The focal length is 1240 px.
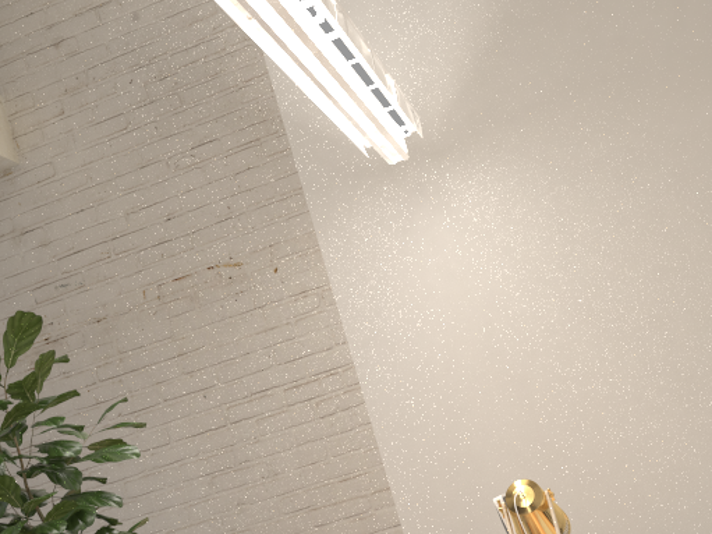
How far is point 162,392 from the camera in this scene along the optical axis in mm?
4656

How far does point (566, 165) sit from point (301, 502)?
154 cm

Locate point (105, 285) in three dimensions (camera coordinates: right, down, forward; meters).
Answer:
(-0.97, 0.07, 4.77)

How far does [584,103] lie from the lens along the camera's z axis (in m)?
4.44

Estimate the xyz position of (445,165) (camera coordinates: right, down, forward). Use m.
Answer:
(0.32, -0.37, 4.52)

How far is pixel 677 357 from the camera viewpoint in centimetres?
424

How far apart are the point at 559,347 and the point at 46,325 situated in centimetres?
198

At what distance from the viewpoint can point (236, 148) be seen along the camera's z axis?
4.72 m

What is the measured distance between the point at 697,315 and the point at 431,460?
105cm

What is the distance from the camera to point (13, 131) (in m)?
4.96

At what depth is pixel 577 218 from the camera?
439cm

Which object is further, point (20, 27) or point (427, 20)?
point (20, 27)

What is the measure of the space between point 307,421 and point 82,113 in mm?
1524

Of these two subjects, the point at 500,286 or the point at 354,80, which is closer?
the point at 354,80

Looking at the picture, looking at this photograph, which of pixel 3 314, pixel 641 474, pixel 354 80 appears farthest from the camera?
pixel 3 314

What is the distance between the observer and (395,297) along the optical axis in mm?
4500

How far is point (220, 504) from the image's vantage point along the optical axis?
14.9 ft

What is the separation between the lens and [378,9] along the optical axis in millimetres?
4669

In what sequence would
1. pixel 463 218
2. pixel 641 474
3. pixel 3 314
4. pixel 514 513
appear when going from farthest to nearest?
pixel 3 314 > pixel 463 218 > pixel 641 474 > pixel 514 513

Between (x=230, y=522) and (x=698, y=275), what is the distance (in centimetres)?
189

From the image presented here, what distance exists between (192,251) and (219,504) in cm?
96

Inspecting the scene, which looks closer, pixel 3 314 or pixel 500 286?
pixel 500 286

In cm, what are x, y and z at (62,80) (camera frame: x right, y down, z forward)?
(-117, -74, 494)
